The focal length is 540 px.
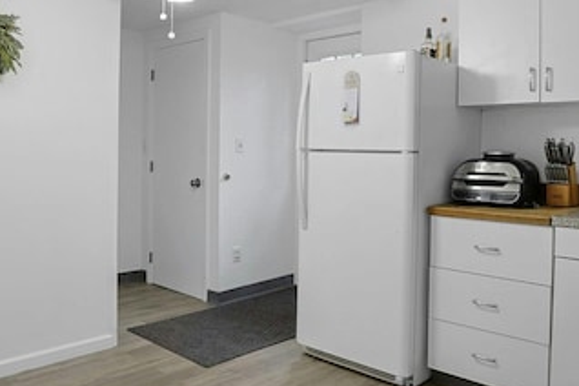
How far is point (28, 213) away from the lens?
308 cm

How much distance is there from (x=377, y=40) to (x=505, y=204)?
1634 mm

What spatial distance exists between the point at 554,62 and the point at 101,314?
2.85 m

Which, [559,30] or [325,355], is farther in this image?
[325,355]

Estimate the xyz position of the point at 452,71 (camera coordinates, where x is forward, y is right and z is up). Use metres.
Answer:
(2.78, 0.88, 0.65)

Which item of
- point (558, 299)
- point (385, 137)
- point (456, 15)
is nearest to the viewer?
point (558, 299)

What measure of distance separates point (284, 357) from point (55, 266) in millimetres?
1350

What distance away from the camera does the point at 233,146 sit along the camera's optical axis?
4316 mm

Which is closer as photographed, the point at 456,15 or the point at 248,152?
the point at 456,15

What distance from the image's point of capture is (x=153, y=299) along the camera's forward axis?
4.48 meters

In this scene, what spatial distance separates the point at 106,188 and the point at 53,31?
2.97 feet

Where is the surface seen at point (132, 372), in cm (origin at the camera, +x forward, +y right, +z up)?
(306, -80, -93)

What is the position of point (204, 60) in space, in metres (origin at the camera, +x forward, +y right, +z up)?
(4.30, -0.64, 1.04)

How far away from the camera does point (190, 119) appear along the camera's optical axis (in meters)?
4.49

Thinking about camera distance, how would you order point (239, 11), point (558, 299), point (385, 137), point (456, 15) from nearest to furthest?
point (558, 299)
point (385, 137)
point (456, 15)
point (239, 11)

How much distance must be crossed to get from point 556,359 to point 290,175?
9.49 ft

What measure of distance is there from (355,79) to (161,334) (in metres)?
2.05

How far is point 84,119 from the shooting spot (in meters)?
3.23

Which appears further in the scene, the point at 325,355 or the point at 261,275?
the point at 261,275

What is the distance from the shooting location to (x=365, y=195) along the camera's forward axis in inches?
109

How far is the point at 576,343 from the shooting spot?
216 cm

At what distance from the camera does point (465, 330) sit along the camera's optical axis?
2.55m

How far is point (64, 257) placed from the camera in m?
3.22
